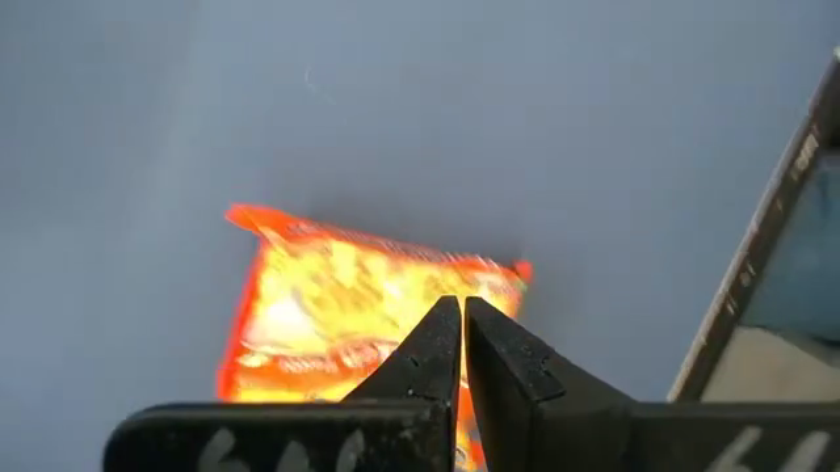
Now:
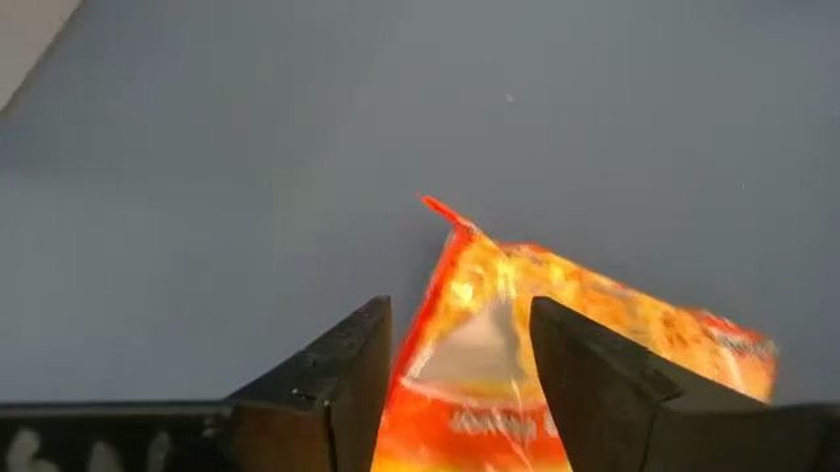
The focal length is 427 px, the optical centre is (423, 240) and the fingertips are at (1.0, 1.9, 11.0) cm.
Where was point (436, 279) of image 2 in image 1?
[253, 274]
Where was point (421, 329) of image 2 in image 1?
[249, 309]
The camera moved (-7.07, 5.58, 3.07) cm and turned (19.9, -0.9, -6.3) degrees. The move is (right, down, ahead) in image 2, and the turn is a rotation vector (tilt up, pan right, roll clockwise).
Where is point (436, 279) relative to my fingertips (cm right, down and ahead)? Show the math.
In image 1: (253, 274)
Lens distortion: small
Corrected for the turn = (253, 274) rotated by (-19.9, 0.9, 6.3) degrees = (235, 412)
Disparity in x = 235 − 436 = -201 px
Pixels from centre = 235 − 423 = -188 px
Depth = (focal length × move right − pixels from centre × move ahead) ÷ disparity = (427 × (-7.07) − (-188) × 3.07) ÷ (-201) = (-3018.89 − (-577.16)) ÷ (-201) = -2441.73 ÷ (-201) = 12.1 cm
Right of the camera = (x − centre x) × depth ÷ focal length = (436 − 423) × 12.1 ÷ 427 = 0.4 cm
Down from the camera = (y − centre y) × depth ÷ focal length = (279 − 240) × 12.1 ÷ 427 = 1.1 cm
From the fingertips = (right, down, depth) − fingertips = (0.4, 1.1, 12.1) − (1.0, 1.9, 11.0) = (-0.6, -0.8, 1.1) cm
If I closed now, would that point be between the fingertips? maybe
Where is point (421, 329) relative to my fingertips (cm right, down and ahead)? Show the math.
In image 1: (249, 309)
Lens distortion: small
Corrected for the turn = (249, 309) rotated by (-19.9, 0.9, 6.3) degrees = (221, 453)
Disparity in x = 221 − 421 = -200 px
Pixels from centre = 221 − 423 = -202 px
Depth = (focal length × move right − pixels from centre × move ahead) ÷ disparity = (427 × (-7.07) − (-202) × 3.07) ÷ (-200) = (-3018.89 − (-620.14)) ÷ (-200) = -2398.75 ÷ (-200) = 12.0 cm
Right of the camera = (x − centre x) × depth ÷ focal length = (421 − 423) × 12.0 ÷ 427 = -0.1 cm
Down from the camera = (y − centre y) × depth ÷ focal length = (329 − 240) × 12.0 ÷ 427 = 2.5 cm
From the fingertips = (right, down, depth) − fingertips = (-0.1, 2.5, 12.0) − (1.0, 1.9, 11.0) = (-1.1, 0.6, 1.0) cm
If I closed now, would that point be between the fingertips? maybe
